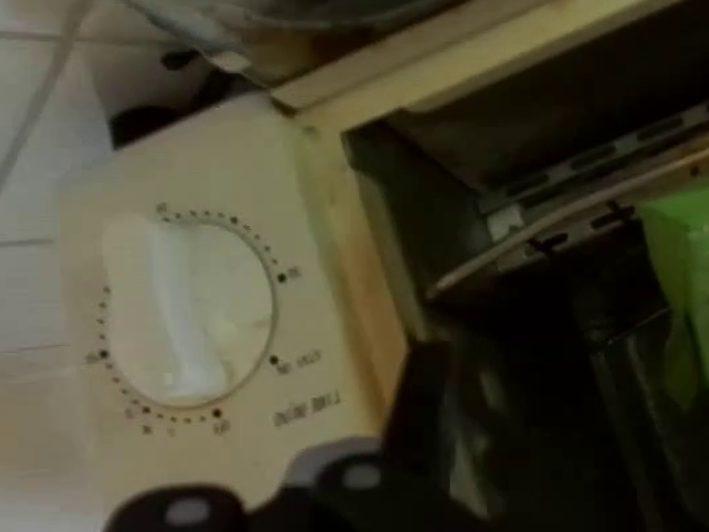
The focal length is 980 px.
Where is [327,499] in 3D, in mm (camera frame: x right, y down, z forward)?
(-3, 26, 114)

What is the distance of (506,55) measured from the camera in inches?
7.82

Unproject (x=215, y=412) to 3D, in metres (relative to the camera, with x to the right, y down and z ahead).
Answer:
(-0.028, 0.030, 0.212)

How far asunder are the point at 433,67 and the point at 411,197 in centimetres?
4.5

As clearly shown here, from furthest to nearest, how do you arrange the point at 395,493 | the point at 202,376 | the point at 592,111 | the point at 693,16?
the point at 592,111, the point at 693,16, the point at 202,376, the point at 395,493

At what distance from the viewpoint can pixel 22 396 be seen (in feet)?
1.54

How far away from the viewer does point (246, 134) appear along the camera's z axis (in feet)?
0.71

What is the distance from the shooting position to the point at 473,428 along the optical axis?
0.22m

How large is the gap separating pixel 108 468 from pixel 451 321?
8.1 cm

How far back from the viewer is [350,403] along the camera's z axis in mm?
201

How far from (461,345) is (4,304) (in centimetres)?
20.9

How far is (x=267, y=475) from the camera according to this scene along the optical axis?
20.5 centimetres

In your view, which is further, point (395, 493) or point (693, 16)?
point (693, 16)

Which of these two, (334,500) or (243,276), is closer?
(334,500)

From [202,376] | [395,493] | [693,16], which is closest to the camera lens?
[395,493]

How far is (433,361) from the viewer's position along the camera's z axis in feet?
0.48

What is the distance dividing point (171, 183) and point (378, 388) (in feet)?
0.21

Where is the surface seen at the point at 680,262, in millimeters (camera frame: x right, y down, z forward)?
(72, -1, 210)

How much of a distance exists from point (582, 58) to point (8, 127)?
0.466 feet

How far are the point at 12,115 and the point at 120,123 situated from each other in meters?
0.02

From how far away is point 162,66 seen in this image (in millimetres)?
247

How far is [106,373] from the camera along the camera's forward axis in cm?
22.3

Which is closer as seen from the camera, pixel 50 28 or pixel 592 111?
pixel 50 28
